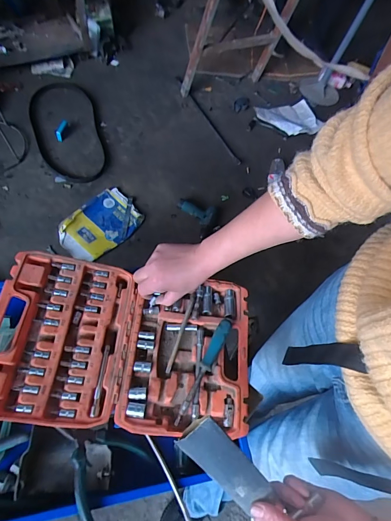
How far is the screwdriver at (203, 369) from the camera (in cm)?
48.2
